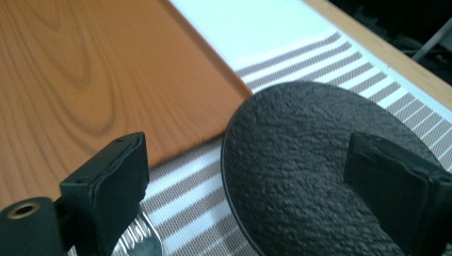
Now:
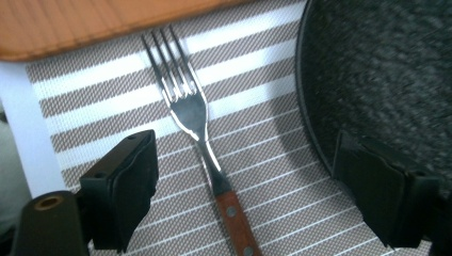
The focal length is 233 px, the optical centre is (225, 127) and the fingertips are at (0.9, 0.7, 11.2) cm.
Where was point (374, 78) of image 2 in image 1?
[289, 184]
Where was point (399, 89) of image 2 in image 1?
[310, 187]
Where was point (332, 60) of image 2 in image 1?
[252, 179]
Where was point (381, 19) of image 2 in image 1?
[277, 145]
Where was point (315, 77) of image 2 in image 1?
[242, 195]
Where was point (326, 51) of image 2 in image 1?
[246, 174]
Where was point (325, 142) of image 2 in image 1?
[268, 247]
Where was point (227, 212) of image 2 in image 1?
out of view
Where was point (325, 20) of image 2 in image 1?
[238, 154]
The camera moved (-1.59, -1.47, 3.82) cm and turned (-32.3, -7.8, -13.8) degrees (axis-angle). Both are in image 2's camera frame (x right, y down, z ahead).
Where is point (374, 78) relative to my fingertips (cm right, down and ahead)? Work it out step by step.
Match in image 1: (289, 184)
Lens distortion: small
Without the rotation = (289, 184) rotated by (32.3, 7.8, 13.8) degrees = (326, 69)
Disparity in x = 326 - 374 = -48 px
Pixels from centre = 326 - 225 = 101 px
Depth = (focal length * move right - pixels from centre * move ahead) / disparity = (233 * (-1.59) - 101 * 3.82) / (-48) = (-370.47 - 385.82) / (-48) = -756.29 / (-48) = 15.8 cm
Right of the camera = (x - centre x) * depth / focal length = (374 - 225) * 15.8 / 233 = 10.1 cm
Down from the camera = (y - centre y) * depth / focal length = (78 - 127) * 15.8 / 233 = -3.3 cm
Offset = (right, down, depth) - fingertips = (10.1, -3.3, 15.8) - (0.9, 0.7, 11.2) = (9.2, -4.0, 4.6) cm
Is that point where the fingertips would close? no
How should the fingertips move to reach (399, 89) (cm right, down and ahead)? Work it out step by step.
Match in image 1: (310, 187)
Lens distortion: small
Without the rotation = (310, 187) rotated by (32.3, 7.8, 13.8) degrees = (346, 77)
Disparity in x = 346 - 399 = -53 px
Pixels from centre = 346 - 225 = 121 px
Depth = (focal length * move right - pixels from centre * move ahead) / disparity = (233 * (-1.59) - 121 * 3.82) / (-53) = (-370.47 - 462.22) / (-53) = -832.69 / (-53) = 15.7 cm
Right of the camera ≈ 11.9 cm
Down from the camera ≈ -2.7 cm
Offset = (right, down, depth) - fingertips = (11.9, -2.7, 15.7) - (0.9, 0.7, 11.2) = (11.0, -3.4, 4.5) cm
Is that point where the fingertips would close? no
